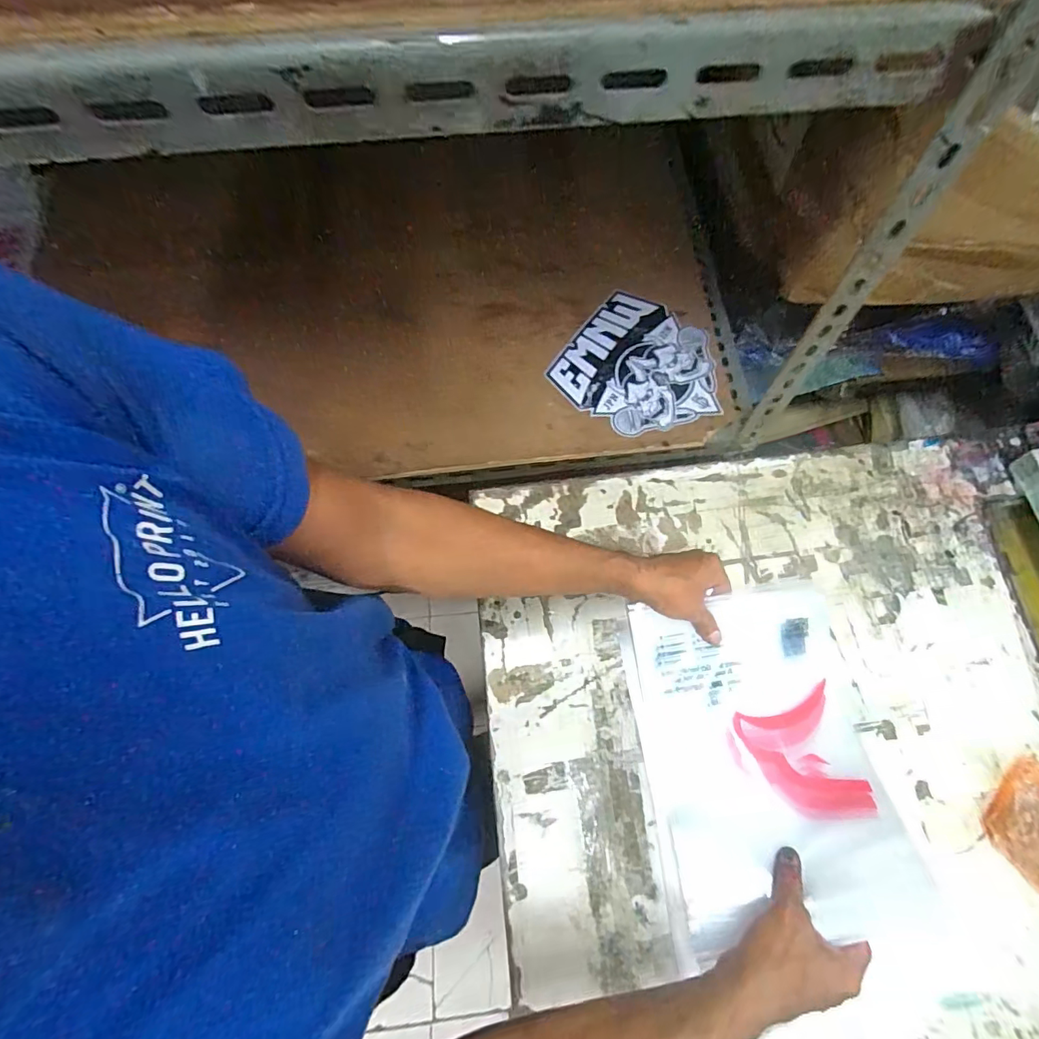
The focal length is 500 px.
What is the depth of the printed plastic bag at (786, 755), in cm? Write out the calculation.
Edges: (813, 587), (878, 959)
True size: about 37.0 cm
Size in pixels = sqrt((878 - 813)^2 + (959 - 587)^2) = 378 px
Depth = focal length * true size / size in pixels = 500 * 37.0 / 378 = 48.9 cm
